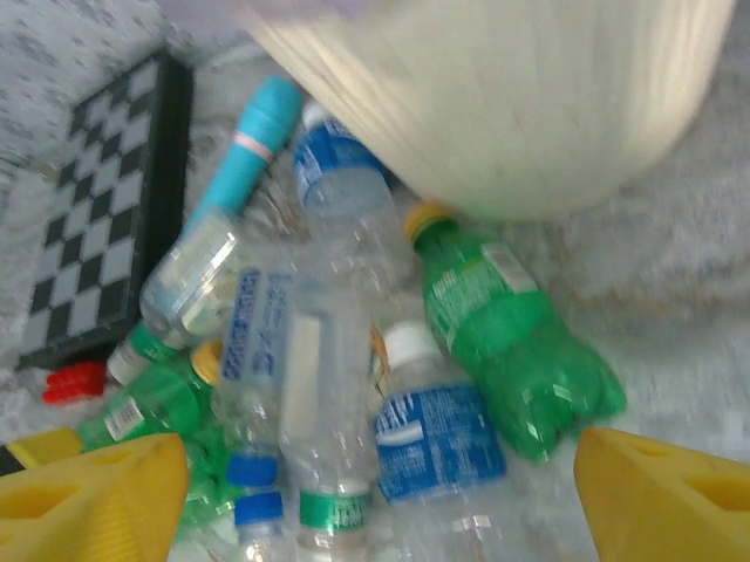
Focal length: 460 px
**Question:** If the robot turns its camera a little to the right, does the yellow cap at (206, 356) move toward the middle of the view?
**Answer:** no

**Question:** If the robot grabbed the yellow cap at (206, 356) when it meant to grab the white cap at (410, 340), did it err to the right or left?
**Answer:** left

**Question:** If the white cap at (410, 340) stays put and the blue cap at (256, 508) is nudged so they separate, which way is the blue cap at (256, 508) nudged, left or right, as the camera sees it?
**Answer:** left

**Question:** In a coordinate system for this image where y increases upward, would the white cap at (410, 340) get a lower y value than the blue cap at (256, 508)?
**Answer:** no

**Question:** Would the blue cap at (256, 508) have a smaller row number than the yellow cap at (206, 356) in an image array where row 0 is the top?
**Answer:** no

